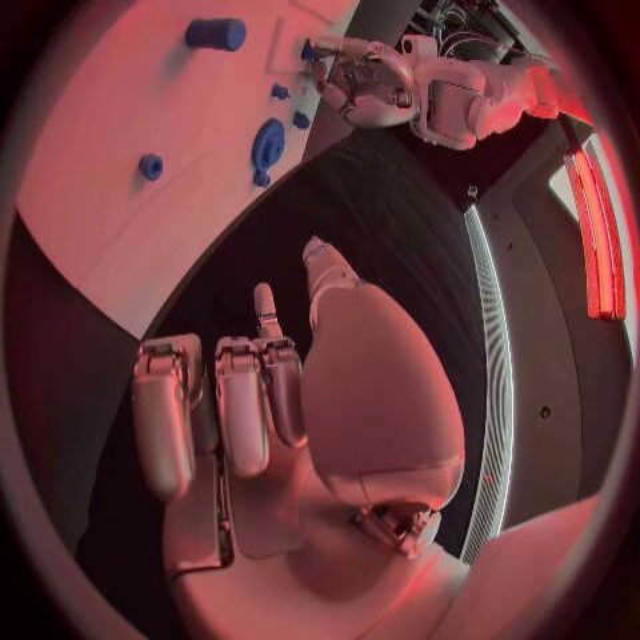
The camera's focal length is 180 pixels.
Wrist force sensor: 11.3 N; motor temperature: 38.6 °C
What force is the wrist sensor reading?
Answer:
The wrist force sensor reads 11.3 N.
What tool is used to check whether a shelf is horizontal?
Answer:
A spirit level
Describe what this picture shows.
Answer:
A fisheye view in reddish light shows a jointed robotic hand up close, another robotic hand at the top, and several small blue parts on a pale surface.
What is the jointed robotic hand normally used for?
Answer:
Gripping and handling objects
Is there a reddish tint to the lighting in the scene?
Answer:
Yes, there is.
Find the distance between the point located at [267, 142] and the camera. [inches]
Answer:
The point located at [267, 142] sits about 7.0 inches away.
